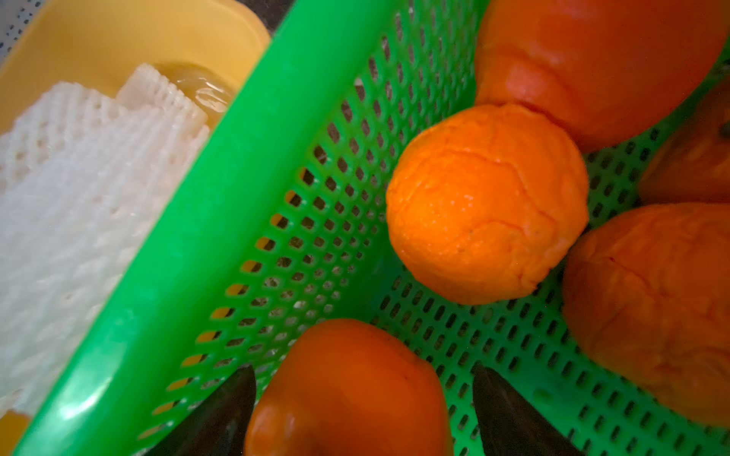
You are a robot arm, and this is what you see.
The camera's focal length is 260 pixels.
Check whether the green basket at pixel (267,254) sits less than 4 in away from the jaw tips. Yep
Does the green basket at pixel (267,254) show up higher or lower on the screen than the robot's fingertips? Higher
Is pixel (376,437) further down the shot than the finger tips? Yep
